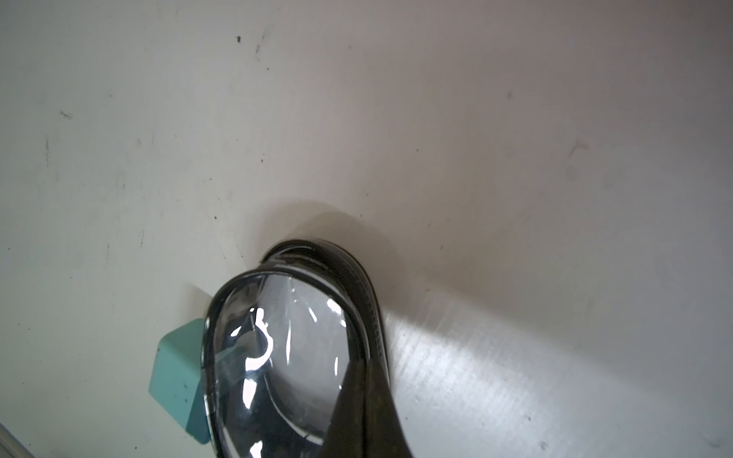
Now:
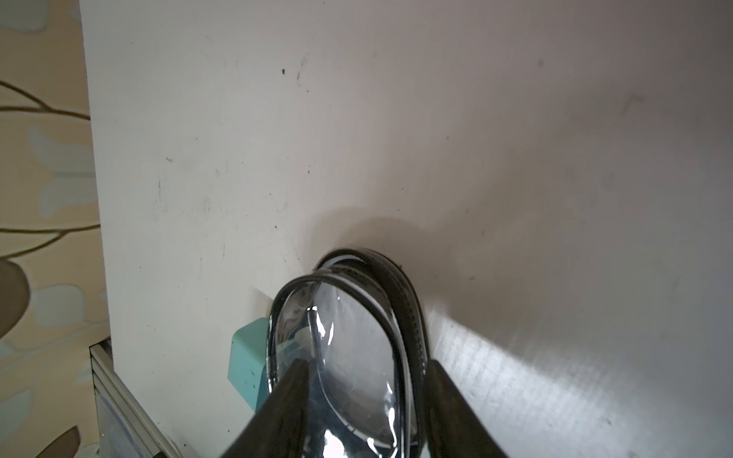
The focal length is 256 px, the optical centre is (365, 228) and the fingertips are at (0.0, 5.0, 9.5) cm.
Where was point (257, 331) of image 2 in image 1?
[191, 336]
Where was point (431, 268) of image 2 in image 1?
[391, 277]
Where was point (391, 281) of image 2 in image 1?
[349, 274]
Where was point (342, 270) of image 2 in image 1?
[296, 259]
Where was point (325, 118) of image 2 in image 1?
[286, 104]
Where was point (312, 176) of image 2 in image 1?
[265, 166]
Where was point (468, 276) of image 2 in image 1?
[425, 288]
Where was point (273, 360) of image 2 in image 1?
[210, 371]
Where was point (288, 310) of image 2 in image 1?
[229, 310]
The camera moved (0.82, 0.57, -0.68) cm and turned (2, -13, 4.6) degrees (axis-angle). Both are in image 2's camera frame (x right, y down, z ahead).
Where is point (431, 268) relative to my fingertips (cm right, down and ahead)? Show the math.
Same point in image 1: (391, 277)
Lens distortion: small
Without the rotation = (391, 277) rotated by (-2, 13, -4.6) degrees = (457, 284)
Parallax in x = 457 - 431 = 26 px
Pixels from centre = 457 - 365 = 92 px
Depth = (focal length * move right - pixels from centre * move ahead) / parallax = (256 * 0.82 - 92 * (-0.68)) / 26 = (209.92 - (-62.56)) / 26 = 272.48 / 26 = 10.5 cm
Right of the camera = (x - centre x) * depth / focal length = (431 - 365) * 10.5 / 256 = 2.7 cm
Down from the camera = (y - centre y) * depth / focal length = (268 - 228) * 10.5 / 256 = 1.6 cm
From the fingertips = (right, down, depth) - fingertips = (2.7, 1.6, 10.5) - (0.0, 5.0, 9.5) = (2.7, -3.4, 1.0) cm
Would closing now pinch that exact spot? no
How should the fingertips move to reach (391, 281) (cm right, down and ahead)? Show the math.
Same point in image 1: (349, 274)
Lens distortion: small
Without the rotation = (349, 274) rotated by (-2, 13, -4.6) degrees = (412, 283)
Parallax in x = 412 - 391 = 21 px
Pixels from centre = 412 - 365 = 47 px
Depth = (focal length * move right - pixels from centre * move ahead) / parallax = (256 * 0.82 - 47 * (-0.68)) / 21 = (209.92 - (-31.96)) / 21 = 241.88 / 21 = 11.5 cm
Right of the camera = (x - centre x) * depth / focal length = (391 - 365) * 11.5 / 256 = 1.2 cm
Down from the camera = (y - centre y) * depth / focal length = (281 - 228) * 11.5 / 256 = 2.4 cm
From the fingertips = (right, down, depth) - fingertips = (1.2, 2.4, 11.5) - (0.0, 5.0, 9.5) = (1.2, -2.6, 2.0) cm
Would closing now pinch that exact spot? no
